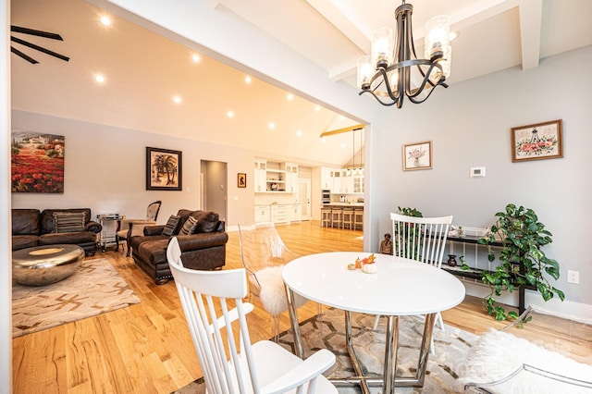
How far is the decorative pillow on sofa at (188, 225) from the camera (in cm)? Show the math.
Edge pixels: (191, 215), (182, 235)
True size ≈ 32.7 cm
Size in the image = √((191 - 182)² + (235 - 215)²) = 22 px
Focal length ≈ 230 px
Depth = focal length · true size / size in the image = 230 · 32.7 / 22 = 341.9 cm
